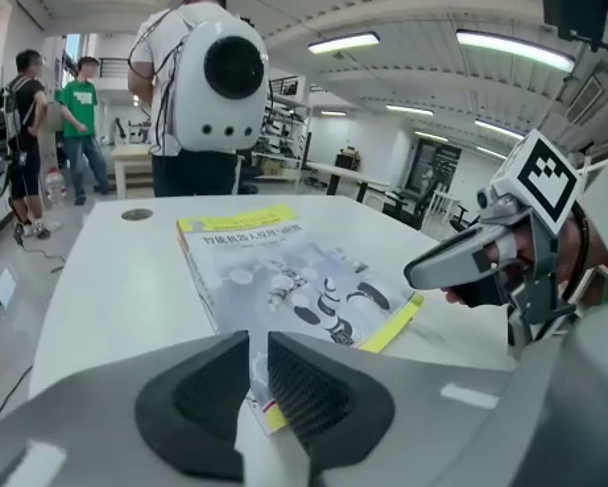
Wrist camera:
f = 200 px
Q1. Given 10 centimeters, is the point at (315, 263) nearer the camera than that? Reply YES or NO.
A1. NO

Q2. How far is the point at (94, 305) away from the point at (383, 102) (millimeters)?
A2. ~6842 millimeters

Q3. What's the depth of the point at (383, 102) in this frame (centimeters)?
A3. ~500.1 centimeters

